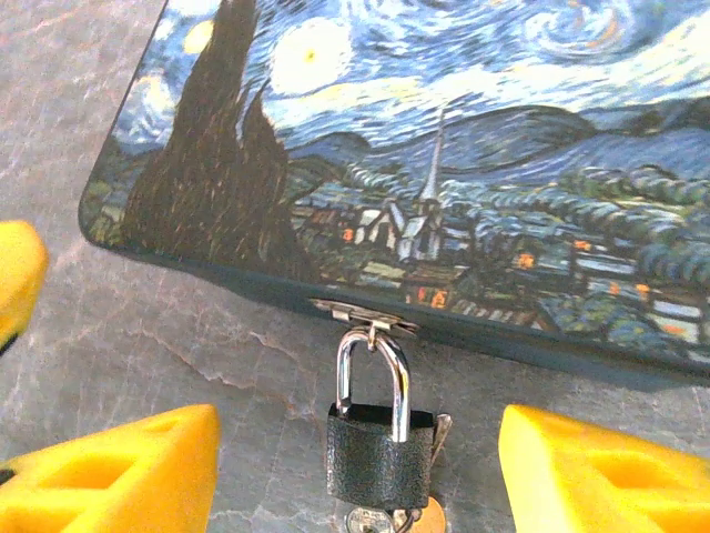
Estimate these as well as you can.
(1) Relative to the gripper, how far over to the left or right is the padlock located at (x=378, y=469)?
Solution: For the padlock: 0.5 centimetres to the right.
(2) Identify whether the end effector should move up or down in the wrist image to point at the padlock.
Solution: Down from the camera's view.
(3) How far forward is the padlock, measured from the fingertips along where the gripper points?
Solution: About 1.1 centimetres.
